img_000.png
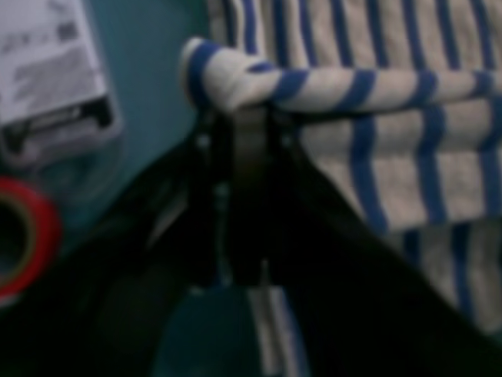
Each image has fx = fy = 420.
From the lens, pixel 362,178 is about 15.7 centimeters away.
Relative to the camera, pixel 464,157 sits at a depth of 16.3 centimeters.
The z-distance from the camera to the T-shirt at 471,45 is 20.1 centimeters.
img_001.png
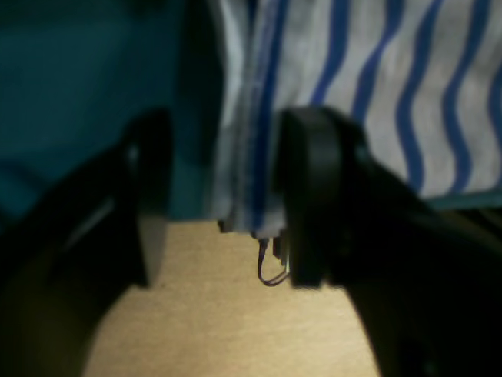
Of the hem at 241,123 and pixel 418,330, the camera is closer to pixel 418,330.
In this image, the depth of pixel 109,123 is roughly 13.5 centimeters.
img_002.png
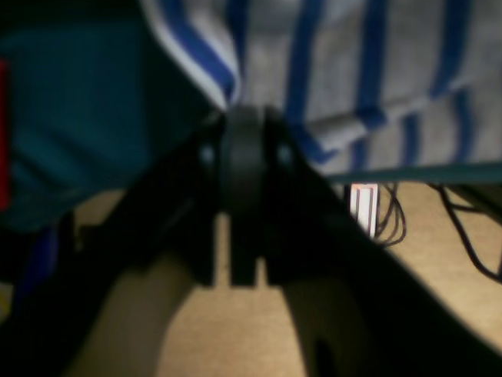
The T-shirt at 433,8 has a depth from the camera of 13.2 centimeters.
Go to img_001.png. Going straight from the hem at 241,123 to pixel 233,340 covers 118.3 centimeters.
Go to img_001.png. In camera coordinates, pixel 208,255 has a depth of 108.9 centimeters.
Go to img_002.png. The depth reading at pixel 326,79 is 13.8 centimeters.
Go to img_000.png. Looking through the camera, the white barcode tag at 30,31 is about 17.0 centimeters away.
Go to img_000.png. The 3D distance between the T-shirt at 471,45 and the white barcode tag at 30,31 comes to 20.1 centimeters.
